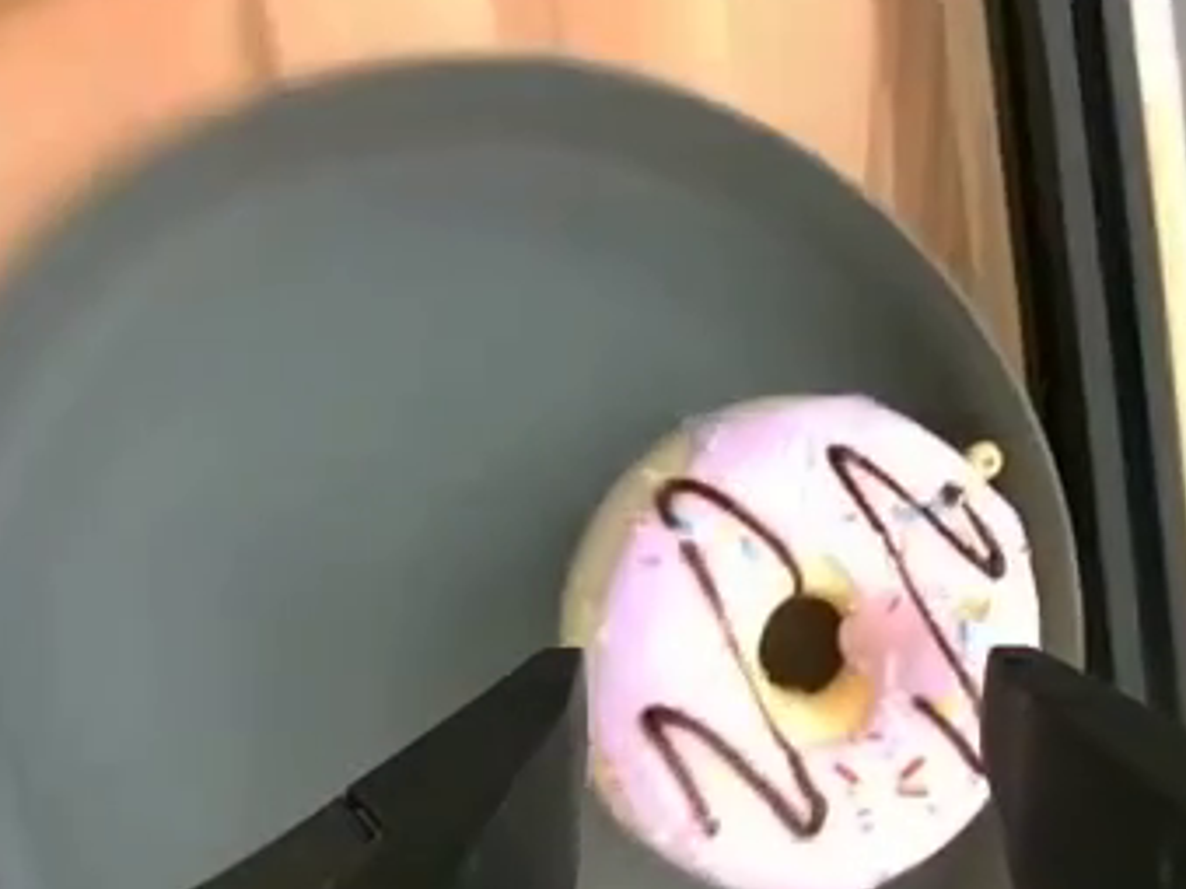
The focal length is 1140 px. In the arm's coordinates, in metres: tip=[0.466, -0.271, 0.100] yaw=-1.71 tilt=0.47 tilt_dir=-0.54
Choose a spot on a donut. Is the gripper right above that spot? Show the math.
Donut: pixel (795, 603)
Going straight down, the gripper lands at: (685, 667)
Offset right in the image ≈ 0.020 m
Offset up in the image ≈ 0.010 m
Image right, in the arm's axes = (cos(yaw), sin(yaw)) = (cos(-1.71), sin(-1.71)) = (-0.139, -0.990)
Image up, in the arm's axes = (-sin(yaw), cos(yaw)) = (0.990, -0.139)
Move = offset right × image right + offset up × image up = 0.020 × (-0.139, -0.990) + 0.010 × (0.990, -0.139) = (0.007, -0.021) m
Target = tip + move = (0.466, -0.271) + (0.007, -0.021) = (0.473, -0.292) m
Length of the move = √(0.007² + (-0.021)²) = 0.022 m
Lined up (within 0.02 m)? 0.022 ≥ 0.02, so no
